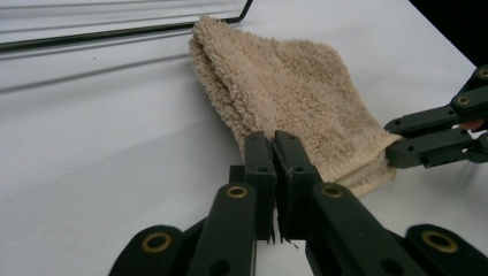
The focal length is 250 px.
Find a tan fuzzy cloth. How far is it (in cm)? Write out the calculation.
Location: (279, 86)
Opposite edges: (194, 61), (394, 141)
Size in pixels = sqrt((394 - 194)**2 + (141 - 61)**2) = 215 px
Physical size ~ 13.0 cm
Depth = focal length * physical size / size in pixels = 250 * 13.0 / 215 = 15.1 cm
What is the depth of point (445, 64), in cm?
33.4
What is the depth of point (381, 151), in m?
0.15
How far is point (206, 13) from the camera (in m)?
0.20
